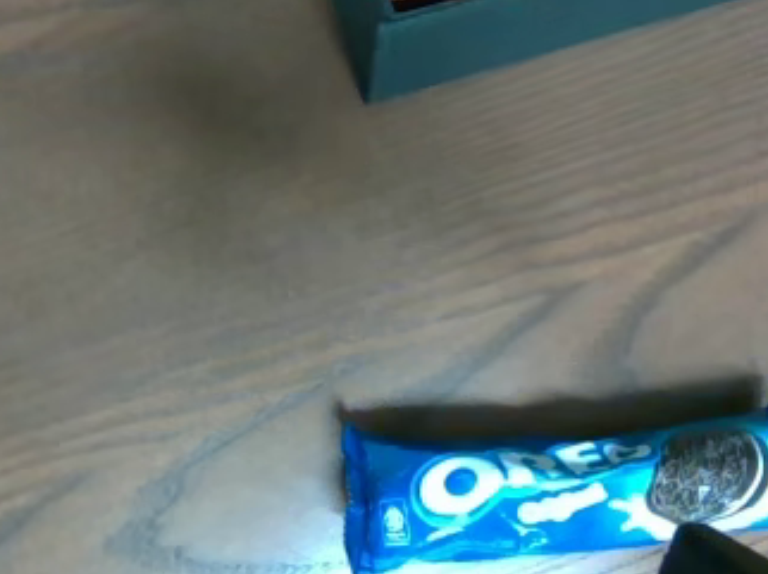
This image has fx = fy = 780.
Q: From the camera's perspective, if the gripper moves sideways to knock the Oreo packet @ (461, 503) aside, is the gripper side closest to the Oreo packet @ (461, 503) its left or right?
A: right
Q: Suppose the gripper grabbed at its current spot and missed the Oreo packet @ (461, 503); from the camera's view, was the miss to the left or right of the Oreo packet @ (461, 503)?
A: left
